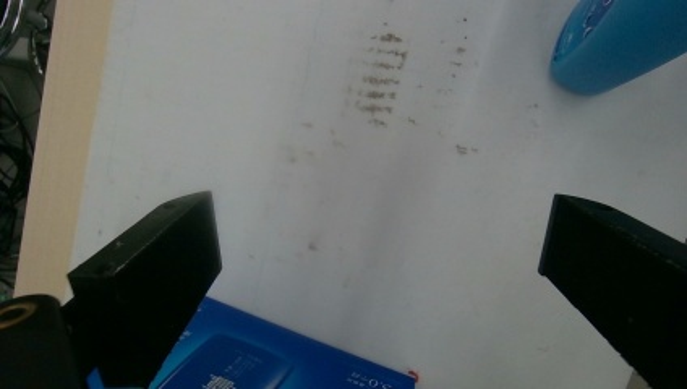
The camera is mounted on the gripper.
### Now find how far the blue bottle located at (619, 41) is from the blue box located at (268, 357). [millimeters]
292 millimeters

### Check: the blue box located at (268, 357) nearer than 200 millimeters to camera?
no

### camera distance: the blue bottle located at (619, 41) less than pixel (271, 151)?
yes

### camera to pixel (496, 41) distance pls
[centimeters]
25.9 centimeters

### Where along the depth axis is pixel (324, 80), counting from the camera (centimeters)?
28.8 centimeters

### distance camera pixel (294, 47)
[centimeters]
29.2 centimeters

